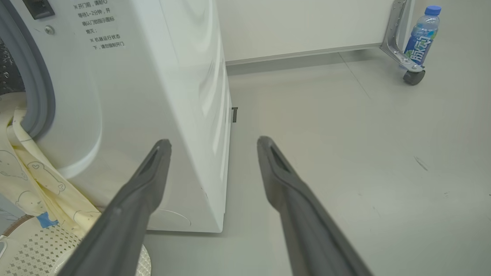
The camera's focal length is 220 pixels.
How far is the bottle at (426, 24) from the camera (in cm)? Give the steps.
Real size ≈ 17.5 cm
Edge pixels: (412, 60), (435, 5)
Size in pixels = √((435 - 412)² + (60 - 5)²) = 60 px
Distance from the camera = focal length · real size / size in pixels = 220 · 17.5 / 60 = 64.2 cm
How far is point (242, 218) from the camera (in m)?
0.484
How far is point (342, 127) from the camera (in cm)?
63.0
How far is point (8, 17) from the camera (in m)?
0.195
